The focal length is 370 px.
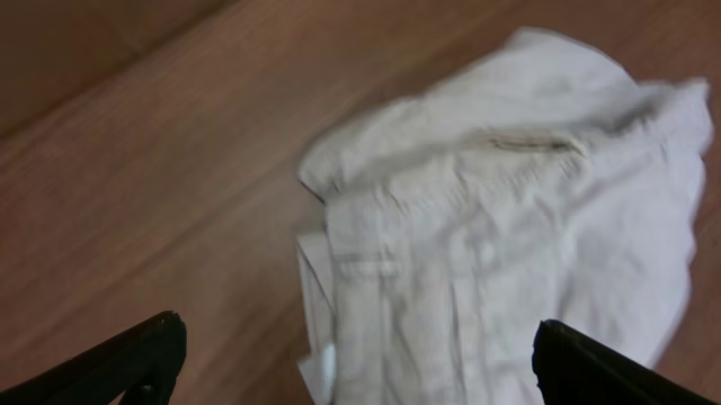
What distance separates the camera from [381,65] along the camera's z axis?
1.166 ft

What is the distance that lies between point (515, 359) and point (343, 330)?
133 mm

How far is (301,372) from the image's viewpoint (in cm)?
30.3

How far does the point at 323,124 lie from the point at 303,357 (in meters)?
0.206

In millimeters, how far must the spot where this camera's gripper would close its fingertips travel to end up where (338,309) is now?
220

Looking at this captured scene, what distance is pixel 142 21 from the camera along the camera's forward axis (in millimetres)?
330

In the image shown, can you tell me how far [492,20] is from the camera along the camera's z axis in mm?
372

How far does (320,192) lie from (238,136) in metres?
0.092

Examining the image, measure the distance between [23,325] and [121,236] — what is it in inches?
3.95

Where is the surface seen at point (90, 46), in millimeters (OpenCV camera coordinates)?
(-238, -137, 316)

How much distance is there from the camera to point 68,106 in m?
0.329

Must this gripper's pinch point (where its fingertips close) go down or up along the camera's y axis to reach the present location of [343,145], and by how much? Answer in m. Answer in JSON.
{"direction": "up", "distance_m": 0.087}

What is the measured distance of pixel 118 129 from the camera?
328mm

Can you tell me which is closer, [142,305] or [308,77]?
[142,305]

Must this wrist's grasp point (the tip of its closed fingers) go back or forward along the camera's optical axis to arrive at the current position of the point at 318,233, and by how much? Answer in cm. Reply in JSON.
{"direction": "forward", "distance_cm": 22.8}

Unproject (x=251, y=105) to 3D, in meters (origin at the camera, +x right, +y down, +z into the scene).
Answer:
(-0.103, -0.092, 0.340)

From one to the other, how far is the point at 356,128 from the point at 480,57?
14.7 centimetres

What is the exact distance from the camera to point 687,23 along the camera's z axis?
0.387 m

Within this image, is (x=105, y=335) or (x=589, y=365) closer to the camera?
(x=589, y=365)

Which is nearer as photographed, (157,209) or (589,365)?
(589,365)

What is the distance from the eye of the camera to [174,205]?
0.320 metres

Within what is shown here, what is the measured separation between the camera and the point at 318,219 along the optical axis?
0.326 meters

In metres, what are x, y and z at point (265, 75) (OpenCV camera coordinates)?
(-0.092, -0.121, 0.346)

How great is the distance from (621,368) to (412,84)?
322 mm

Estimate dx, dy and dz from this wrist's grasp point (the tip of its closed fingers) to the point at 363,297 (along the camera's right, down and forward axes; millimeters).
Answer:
(1, 41, 198)
